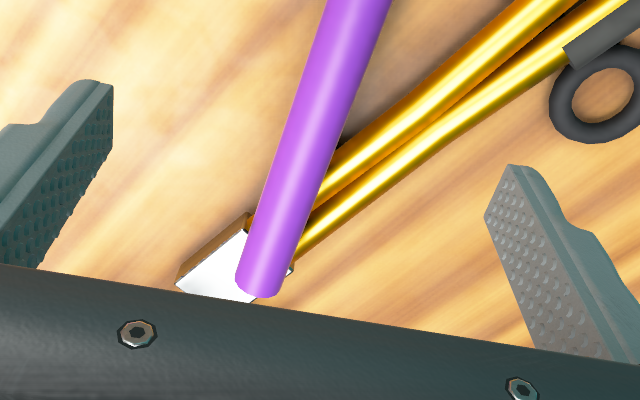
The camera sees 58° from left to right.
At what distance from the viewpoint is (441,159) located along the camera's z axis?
0.33m

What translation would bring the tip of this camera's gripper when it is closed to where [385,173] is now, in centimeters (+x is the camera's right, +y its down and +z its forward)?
(3.8, -0.1, 14.7)

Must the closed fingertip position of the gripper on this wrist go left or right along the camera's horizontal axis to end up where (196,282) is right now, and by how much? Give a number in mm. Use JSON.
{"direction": "left", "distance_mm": 74}

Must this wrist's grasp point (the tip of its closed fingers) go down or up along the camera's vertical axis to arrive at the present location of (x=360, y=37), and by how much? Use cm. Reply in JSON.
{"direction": "up", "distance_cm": 5.8}

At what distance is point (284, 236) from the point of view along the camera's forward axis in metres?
0.30

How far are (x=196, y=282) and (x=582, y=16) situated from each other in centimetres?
25.8

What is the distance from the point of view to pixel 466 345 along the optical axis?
0.08m

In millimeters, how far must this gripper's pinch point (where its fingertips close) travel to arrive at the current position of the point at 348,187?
158

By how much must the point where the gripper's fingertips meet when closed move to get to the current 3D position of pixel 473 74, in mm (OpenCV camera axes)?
(77, -48, 115)

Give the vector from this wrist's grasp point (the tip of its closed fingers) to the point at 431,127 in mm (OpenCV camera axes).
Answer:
(60, -25, 134)

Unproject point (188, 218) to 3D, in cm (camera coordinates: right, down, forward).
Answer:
(-8.1, 1.1, 35.4)

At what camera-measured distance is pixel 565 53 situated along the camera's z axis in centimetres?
27.2

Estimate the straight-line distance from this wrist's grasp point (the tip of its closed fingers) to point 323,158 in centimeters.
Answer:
11.9

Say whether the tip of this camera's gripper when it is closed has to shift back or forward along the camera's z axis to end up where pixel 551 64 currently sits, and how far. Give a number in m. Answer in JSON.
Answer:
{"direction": "forward", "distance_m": 0.111}

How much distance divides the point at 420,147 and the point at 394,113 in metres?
0.02

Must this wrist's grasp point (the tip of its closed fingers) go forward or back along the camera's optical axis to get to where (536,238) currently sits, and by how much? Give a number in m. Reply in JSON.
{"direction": "back", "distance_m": 0.023}

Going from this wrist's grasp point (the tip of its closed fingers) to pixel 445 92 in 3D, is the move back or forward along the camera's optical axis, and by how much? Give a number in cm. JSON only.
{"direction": "forward", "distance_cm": 12.1}

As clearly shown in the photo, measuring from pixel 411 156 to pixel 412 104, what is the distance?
0.094ft

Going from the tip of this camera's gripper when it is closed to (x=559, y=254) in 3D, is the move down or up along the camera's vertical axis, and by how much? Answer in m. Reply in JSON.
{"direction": "down", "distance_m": 0.025}

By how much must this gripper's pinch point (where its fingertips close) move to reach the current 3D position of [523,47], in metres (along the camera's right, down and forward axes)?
(0.102, -0.062, 0.117)
